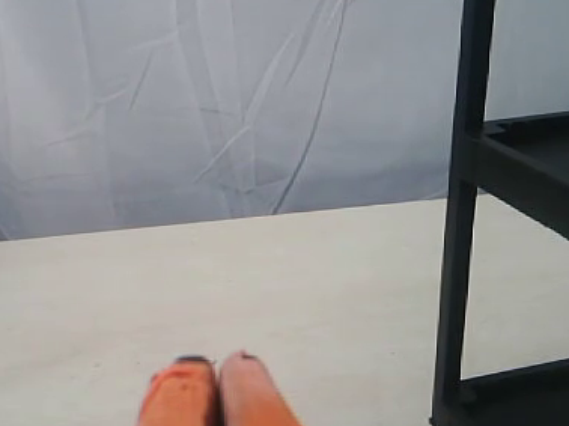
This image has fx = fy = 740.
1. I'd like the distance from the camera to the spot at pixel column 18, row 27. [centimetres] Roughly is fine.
69
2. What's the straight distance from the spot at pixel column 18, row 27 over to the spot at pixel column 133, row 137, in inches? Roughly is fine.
6
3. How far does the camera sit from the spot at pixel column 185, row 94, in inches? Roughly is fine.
30
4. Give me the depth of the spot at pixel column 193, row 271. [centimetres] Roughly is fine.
63
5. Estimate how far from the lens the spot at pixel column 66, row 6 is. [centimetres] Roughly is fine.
69
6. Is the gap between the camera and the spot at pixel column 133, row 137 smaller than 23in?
No.
